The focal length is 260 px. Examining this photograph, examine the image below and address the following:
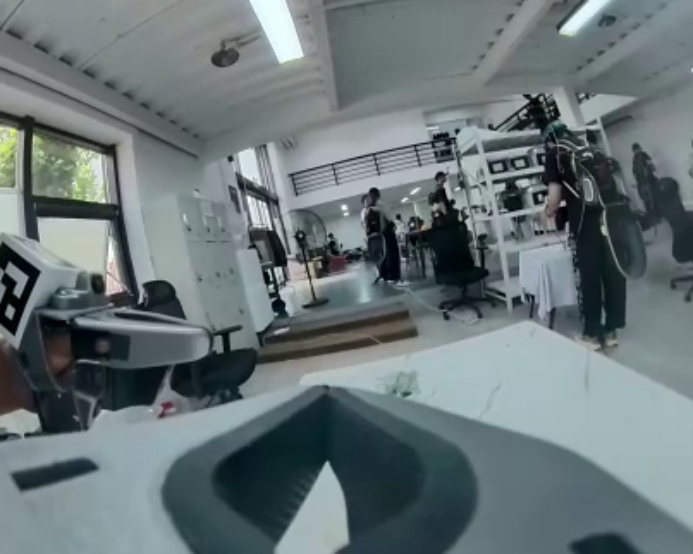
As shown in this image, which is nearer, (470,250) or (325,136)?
(470,250)

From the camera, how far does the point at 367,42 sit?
1888 mm

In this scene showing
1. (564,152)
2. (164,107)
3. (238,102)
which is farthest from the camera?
(238,102)

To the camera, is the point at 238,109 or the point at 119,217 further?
the point at 238,109

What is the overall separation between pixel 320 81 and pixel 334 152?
6.326ft

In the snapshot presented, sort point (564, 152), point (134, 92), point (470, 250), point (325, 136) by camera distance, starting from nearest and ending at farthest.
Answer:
point (564, 152) → point (134, 92) → point (470, 250) → point (325, 136)

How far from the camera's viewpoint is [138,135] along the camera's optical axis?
1.861 meters

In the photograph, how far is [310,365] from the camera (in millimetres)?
2479

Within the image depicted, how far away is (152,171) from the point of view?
6.774 feet

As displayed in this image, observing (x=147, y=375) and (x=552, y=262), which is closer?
(x=147, y=375)

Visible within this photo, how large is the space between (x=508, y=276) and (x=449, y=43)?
8.475ft

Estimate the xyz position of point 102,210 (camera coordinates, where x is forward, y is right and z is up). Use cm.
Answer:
(169.5, -215.4, 55.6)

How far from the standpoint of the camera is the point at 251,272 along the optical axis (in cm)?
307.1

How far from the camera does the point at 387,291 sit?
367.4 cm

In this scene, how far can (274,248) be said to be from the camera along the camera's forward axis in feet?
14.726

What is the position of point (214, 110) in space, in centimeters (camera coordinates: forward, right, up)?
(234.4, -147.0, 184.3)

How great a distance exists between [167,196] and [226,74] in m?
1.259

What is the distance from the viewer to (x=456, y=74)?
8.788ft

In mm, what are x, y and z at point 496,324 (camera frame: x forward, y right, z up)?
(2359, 1476, -479)

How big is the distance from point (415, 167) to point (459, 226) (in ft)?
5.773

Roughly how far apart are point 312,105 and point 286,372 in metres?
3.035

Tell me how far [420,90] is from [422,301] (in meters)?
2.714

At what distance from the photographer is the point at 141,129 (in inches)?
74.85
